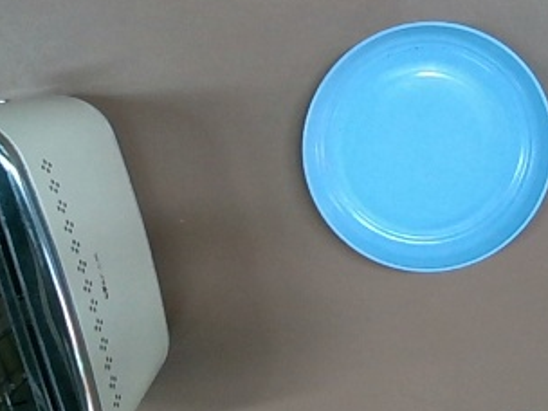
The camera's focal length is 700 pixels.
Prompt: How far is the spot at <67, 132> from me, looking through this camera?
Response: Approximately 493mm

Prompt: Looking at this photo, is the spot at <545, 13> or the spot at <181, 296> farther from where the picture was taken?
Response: The spot at <181, 296>

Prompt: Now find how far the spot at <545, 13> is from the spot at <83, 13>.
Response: Approximately 369mm

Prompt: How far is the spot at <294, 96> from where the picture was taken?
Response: Approximately 566mm

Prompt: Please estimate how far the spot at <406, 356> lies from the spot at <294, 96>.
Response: Approximately 242mm

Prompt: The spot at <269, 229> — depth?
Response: Approximately 591mm

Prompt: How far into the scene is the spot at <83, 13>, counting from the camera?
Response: Approximately 568mm

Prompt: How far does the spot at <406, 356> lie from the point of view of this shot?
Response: Approximately 603mm

